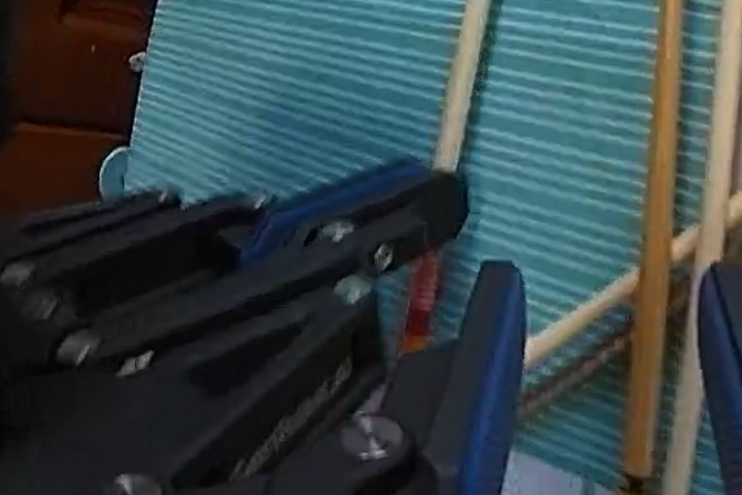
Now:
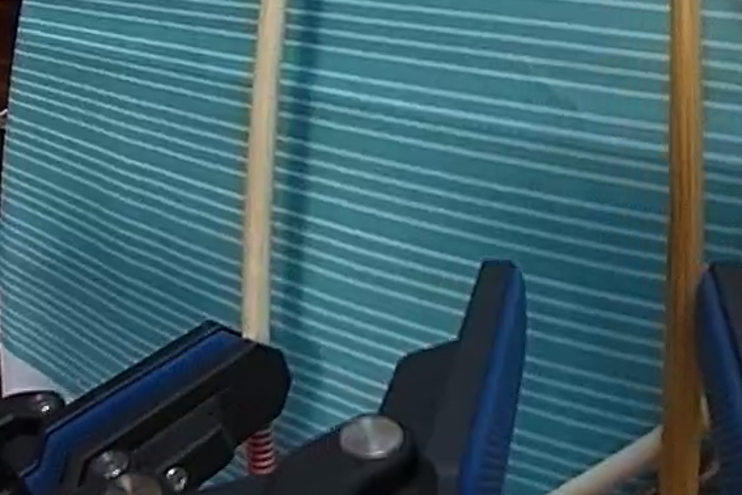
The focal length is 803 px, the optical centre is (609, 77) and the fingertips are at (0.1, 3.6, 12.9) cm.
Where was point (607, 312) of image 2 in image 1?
[606, 173]
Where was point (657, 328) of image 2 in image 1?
[640, 185]
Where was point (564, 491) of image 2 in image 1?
[560, 326]
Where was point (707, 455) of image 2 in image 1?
[674, 291]
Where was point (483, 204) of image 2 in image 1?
[523, 91]
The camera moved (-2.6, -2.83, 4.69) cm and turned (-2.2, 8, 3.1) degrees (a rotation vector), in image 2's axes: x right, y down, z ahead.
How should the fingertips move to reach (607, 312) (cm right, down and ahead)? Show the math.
In image 1: (606, 173)
Lens distortion: small
Without the rotation = (606, 173) rotated by (2.2, -8, -3.1) degrees = (498, 146)
Shift in y = 146 - 312 = -166 px
Pixels from centre = 146 - 77 = 69 px
Depth = (focal length × move down - pixels from centre × move ahead) / shift = (803 × (-2.83) - 69 × 4.69) / (-166) = (-2272.49 - 323.61) / (-166) = -2596.1 / (-166) = 15.6 cm
Right of the camera = (x - centre x) × depth / focal length = (607 - 609) × 15.6 / 803 = 0.0 cm
Down from the camera = (y - centre y) × depth / focal length = (312 - 77) × 15.6 / 803 = 4.6 cm
Offset = (right, down, depth) - fingertips = (0.0, 4.6, 15.6) - (0.1, 3.6, 12.9) = (-0.1, 1.0, 2.7) cm
Would the fingertips close on that exact spot? no
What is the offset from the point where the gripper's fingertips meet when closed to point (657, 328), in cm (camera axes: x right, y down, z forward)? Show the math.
In image 1: (640, 185)
Lens distortion: small
Without the rotation = (640, 185) rotated by (2.2, -8, -3.1) degrees = (533, 155)
Shift in y = 155 - 328 = -173 px
Pixels from centre = 155 - 77 = 78 px
Depth = (focal length × move down - pixels from centre × move ahead) / shift = (803 × (-2.83) - 78 × 4.69) / (-173) = (-2272.49 - 365.82) / (-173) = -2638.31 / (-173) = 15.3 cm
Right of the camera = (x - centre x) × depth / focal length = (657 - 609) × 15.3 / 803 = 0.9 cm
Down from the camera = (y - centre y) × depth / focal length = (328 - 77) × 15.3 / 803 = 4.8 cm
Offset = (right, down, depth) - fingertips = (0.9, 4.8, 15.3) - (0.1, 3.6, 12.9) = (0.8, 1.2, 2.4) cm
Would the fingertips close on that exact spot? no
